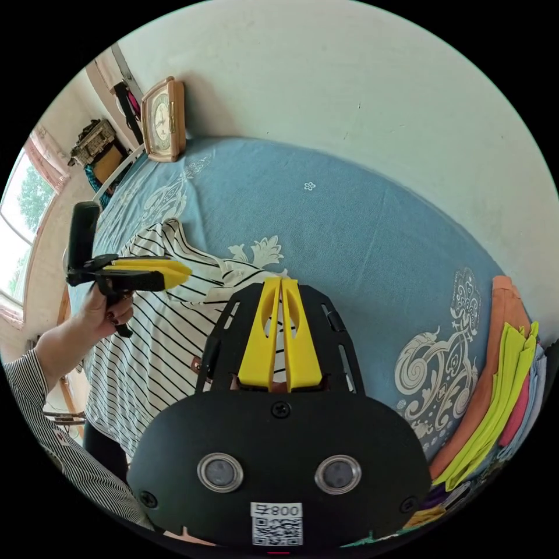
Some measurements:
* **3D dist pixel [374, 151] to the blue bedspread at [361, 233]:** 8.8 inches
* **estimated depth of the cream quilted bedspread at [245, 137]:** not in the image
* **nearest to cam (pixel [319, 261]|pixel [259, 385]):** pixel [259, 385]
